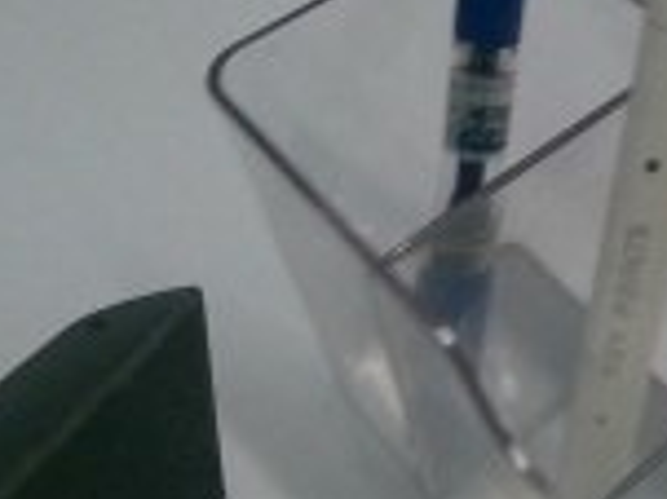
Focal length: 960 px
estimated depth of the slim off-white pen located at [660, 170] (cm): 14
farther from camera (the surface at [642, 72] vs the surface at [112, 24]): surface at [112, 24]
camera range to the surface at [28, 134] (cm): 29
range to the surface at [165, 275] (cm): 26
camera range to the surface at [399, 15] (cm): 16
